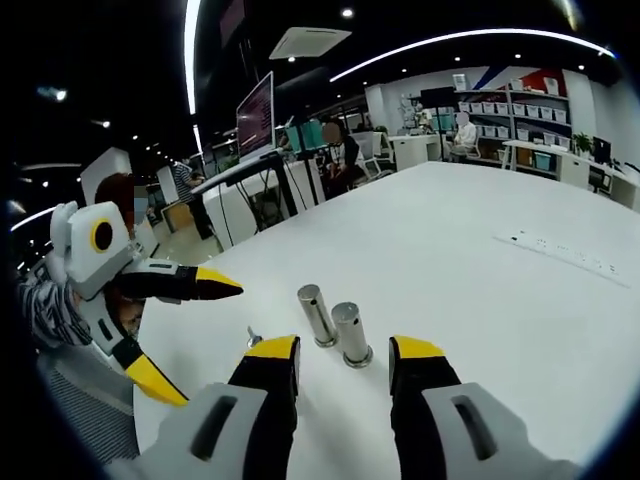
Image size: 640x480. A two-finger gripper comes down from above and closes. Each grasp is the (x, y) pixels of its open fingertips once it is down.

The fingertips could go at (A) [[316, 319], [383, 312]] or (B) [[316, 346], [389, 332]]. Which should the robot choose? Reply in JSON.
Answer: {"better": "B", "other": "slips"}

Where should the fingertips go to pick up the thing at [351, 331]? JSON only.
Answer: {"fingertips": [[328, 341], [375, 331]]}

